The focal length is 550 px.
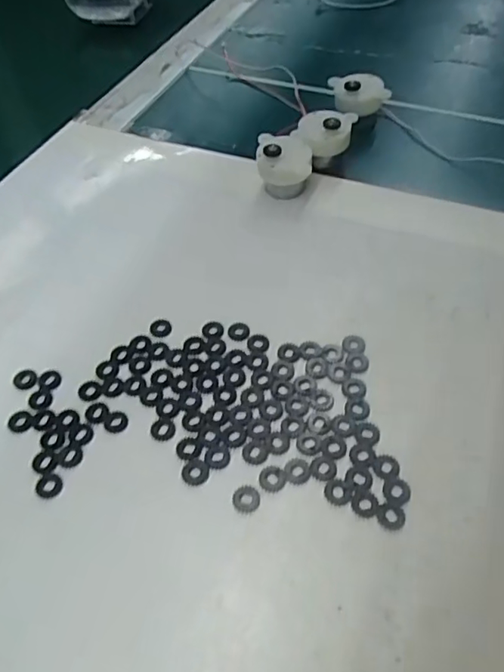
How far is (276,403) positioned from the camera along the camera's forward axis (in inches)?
9.61

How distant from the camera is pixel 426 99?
38.5cm

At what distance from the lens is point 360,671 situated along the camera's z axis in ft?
0.606

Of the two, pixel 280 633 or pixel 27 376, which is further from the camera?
pixel 27 376

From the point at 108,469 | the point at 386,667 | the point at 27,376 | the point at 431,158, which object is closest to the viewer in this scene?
the point at 386,667

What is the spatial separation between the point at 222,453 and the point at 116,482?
44 mm

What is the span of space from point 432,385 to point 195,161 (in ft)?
0.691

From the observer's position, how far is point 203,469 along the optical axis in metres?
0.228

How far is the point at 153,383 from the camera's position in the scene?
10.02 inches

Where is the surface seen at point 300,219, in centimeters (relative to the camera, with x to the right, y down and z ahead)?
(2.9, -6.9, 32.0)

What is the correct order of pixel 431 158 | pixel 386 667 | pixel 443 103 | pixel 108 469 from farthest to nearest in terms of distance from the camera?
pixel 443 103 > pixel 431 158 > pixel 108 469 > pixel 386 667

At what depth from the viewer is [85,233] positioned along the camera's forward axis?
1.076 ft

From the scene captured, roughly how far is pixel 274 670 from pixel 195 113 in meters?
0.377

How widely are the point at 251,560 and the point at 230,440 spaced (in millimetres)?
49

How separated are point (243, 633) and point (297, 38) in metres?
0.444

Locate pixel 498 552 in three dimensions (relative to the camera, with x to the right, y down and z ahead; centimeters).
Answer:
(8.8, 7.7, 19.9)

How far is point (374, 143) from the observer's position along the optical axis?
0.361 m

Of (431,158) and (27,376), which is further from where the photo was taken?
(431,158)

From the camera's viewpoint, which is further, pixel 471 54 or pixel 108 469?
pixel 471 54

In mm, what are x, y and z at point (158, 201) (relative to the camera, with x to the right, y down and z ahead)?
(-57, -82, 331)

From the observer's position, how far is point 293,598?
0.199 metres

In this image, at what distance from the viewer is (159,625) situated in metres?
0.196

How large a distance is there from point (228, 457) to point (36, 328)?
0.128m
